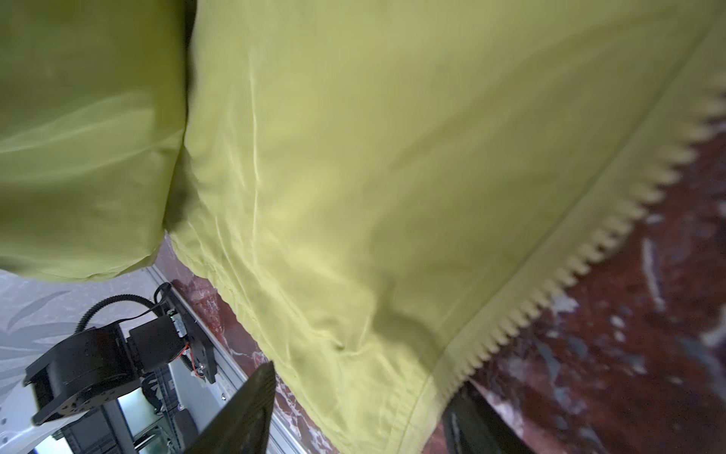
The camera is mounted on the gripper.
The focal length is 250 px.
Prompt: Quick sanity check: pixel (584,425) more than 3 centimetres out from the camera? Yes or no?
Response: yes

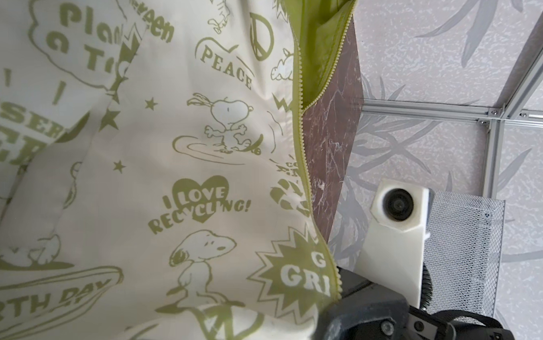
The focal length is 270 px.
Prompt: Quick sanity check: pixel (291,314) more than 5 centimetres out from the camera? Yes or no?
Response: yes

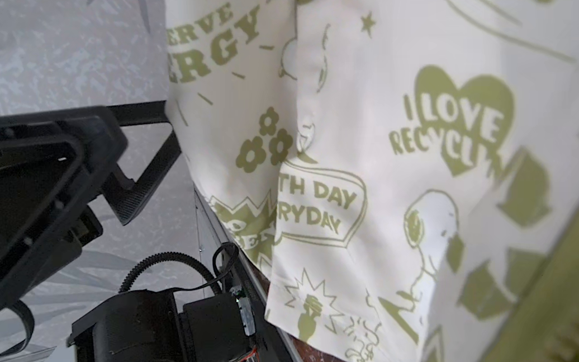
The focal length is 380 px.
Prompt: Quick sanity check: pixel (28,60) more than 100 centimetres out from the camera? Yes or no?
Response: no

